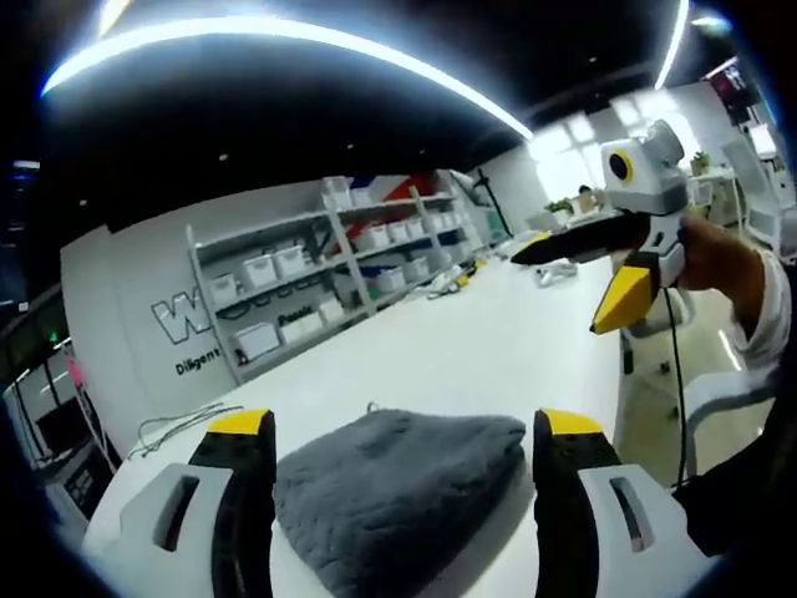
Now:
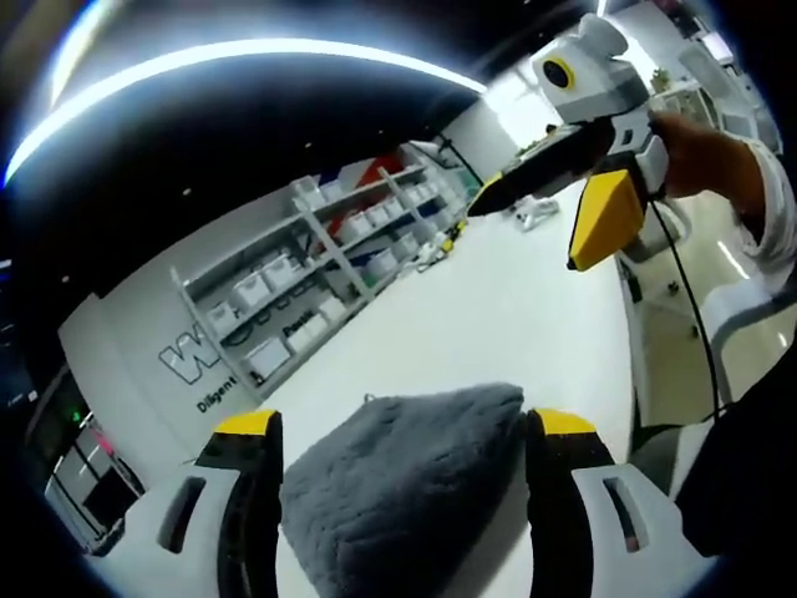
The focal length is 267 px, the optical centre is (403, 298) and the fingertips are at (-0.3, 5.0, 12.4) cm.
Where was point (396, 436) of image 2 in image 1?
[409, 445]
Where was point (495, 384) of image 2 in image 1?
[502, 417]
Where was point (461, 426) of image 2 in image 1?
[474, 446]
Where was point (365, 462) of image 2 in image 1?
[377, 463]
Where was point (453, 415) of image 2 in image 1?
[466, 435]
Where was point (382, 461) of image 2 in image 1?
[396, 464]
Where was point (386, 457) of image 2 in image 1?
[399, 462]
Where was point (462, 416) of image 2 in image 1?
[475, 438]
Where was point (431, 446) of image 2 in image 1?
[445, 458]
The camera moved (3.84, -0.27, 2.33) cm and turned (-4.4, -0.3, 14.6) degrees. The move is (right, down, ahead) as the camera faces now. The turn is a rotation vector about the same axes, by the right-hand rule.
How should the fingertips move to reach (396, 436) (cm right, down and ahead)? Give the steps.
In image 1: (409, 445)
Lens distortion: too large to triangulate
Depth by eye: about 17.9 cm
Right of the camera: about -0.5 cm
Down from the camera: about 10.3 cm
Offset = (right, down, depth) - fingertips = (-0.5, 10.3, 17.9) - (-0.3, 5.0, 12.4) = (-0.2, 5.3, 5.5) cm
If I closed now, would that point be between the fingertips? no
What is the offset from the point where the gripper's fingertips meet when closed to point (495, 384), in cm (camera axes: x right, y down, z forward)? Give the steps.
In image 1: (502, 417)
Lens distortion: too large to triangulate
Depth by eye: about 16.8 cm
Right of the camera: about 6.3 cm
Down from the camera: about 5.9 cm
Offset = (right, down, depth) - fingertips = (6.3, 5.9, 16.8) - (-0.3, 5.0, 12.4) = (6.6, 0.9, 4.4) cm
If I closed now, would that point be between the fingertips? no
